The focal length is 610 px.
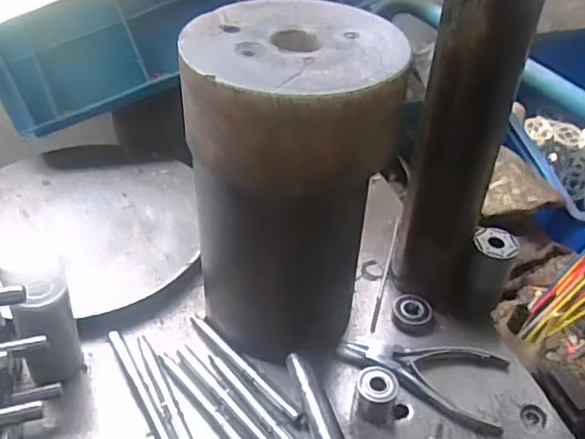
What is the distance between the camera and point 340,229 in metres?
0.45

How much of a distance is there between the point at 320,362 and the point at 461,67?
0.828ft

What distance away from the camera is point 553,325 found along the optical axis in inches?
22.70

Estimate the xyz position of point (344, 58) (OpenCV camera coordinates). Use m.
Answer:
(0.032, -0.099, 0.378)

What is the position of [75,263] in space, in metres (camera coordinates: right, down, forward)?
(-0.200, 0.041, 0.558)

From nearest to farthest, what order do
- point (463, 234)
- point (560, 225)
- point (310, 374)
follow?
point (310, 374), point (463, 234), point (560, 225)

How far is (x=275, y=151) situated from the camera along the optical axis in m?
0.36

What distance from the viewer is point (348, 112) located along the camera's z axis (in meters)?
0.35

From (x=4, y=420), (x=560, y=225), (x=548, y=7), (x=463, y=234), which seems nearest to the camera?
(x=4, y=420)

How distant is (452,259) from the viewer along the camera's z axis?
21.05 inches

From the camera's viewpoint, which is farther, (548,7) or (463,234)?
(548,7)

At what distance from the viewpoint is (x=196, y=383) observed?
47.7 centimetres

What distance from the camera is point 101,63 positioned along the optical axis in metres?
0.65

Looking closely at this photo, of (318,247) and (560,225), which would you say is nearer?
(318,247)

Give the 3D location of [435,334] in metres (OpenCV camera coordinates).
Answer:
(0.124, 0.100, 0.532)

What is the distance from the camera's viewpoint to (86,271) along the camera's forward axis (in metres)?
0.55

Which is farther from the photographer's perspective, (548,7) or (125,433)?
(548,7)

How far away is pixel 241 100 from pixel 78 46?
371mm

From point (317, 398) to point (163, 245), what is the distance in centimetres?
21.6

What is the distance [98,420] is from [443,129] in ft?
1.14

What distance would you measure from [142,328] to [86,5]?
0.36 metres

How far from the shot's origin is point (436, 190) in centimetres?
50.6

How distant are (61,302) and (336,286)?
21.7 centimetres
